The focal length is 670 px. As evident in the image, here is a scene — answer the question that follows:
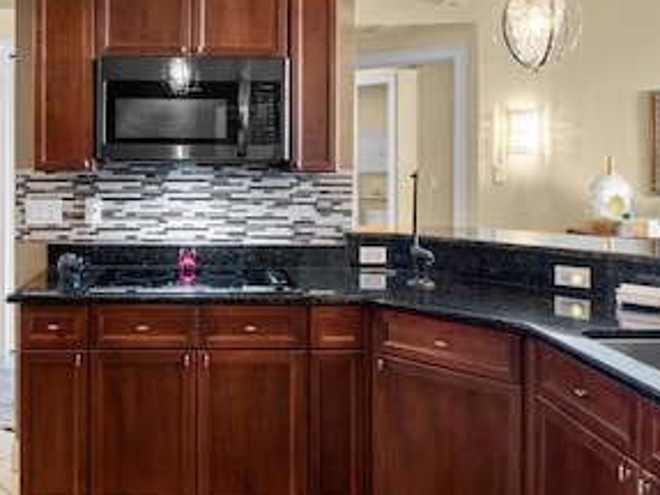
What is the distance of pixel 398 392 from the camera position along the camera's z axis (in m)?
2.66

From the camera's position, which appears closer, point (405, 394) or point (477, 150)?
point (405, 394)

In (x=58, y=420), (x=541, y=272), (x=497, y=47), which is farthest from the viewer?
(x=497, y=47)

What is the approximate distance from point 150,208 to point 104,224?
24cm

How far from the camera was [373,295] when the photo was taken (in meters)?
2.73

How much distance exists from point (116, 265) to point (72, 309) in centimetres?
65

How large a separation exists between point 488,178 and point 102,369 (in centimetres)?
376

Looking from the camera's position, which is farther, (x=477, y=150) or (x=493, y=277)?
(x=477, y=150)

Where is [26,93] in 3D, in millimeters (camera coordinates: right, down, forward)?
(-1435, -728, 2916)

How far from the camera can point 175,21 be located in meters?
2.75

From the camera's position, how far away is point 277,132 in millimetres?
2887

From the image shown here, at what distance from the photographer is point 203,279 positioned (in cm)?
294

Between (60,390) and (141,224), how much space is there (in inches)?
36.9

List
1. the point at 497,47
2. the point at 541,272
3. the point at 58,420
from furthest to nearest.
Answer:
the point at 497,47 > the point at 541,272 > the point at 58,420

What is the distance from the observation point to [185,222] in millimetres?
3199

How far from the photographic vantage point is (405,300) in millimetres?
2658

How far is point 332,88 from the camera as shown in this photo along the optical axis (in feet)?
9.72

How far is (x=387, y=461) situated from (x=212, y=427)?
674 mm

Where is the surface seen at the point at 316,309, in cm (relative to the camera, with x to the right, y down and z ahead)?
(-7, 24, 267)

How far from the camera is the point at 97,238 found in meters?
3.10

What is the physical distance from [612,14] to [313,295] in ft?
13.3

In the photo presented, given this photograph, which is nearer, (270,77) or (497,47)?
(270,77)

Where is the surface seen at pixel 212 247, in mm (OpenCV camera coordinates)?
(-576, -2, 3197)
